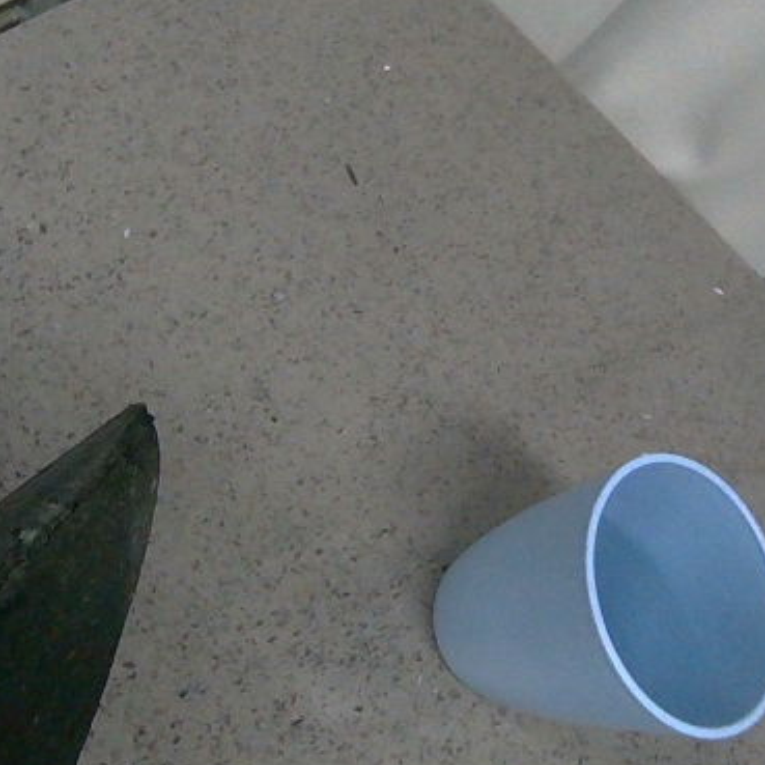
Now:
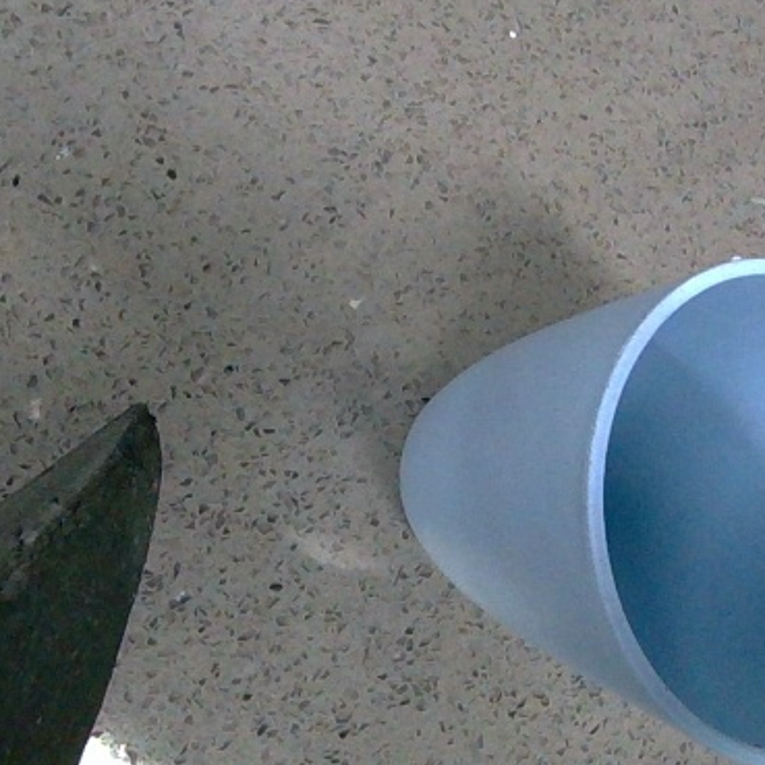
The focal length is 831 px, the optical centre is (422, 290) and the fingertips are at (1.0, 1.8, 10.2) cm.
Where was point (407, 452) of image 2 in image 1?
[437, 605]
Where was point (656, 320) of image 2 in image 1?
[605, 493]
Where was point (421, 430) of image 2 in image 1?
[447, 587]
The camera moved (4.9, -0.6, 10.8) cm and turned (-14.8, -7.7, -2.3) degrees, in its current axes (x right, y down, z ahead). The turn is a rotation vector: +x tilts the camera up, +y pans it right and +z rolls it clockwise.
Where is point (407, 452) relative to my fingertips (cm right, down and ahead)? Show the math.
In image 1: (437, 605)
Lens distortion: small
With the camera's turn undone = (437, 605) rotated by (14.8, 7.7, 2.3) degrees = (538, 381)
Parallax in x = 538 - 407 = 131 px
Pixels from centre = 538 - 422 = 116 px
Depth = (focal length * move right - pixels from centre * move ahead) / parallax = (831 * 4.9 - 116 * 10.8) / 131 = (4071.9 - 1252.8) / 131 = 2819.1 / 131 = 21.5 cm
Right of the camera = (x - centre x) * depth / focal length = (407 - 422) * 21.5 / 831 = -0.4 cm
Down from the camera = (y - centre y) * depth / focal length = (452 - 290) * 21.5 / 831 = 4.2 cm
Offset = (right, down, depth) - fingertips = (-0.4, 4.2, 21.5) - (1.0, 1.8, 10.2) = (-1.4, 2.4, 11.3) cm
Between the fingers? no
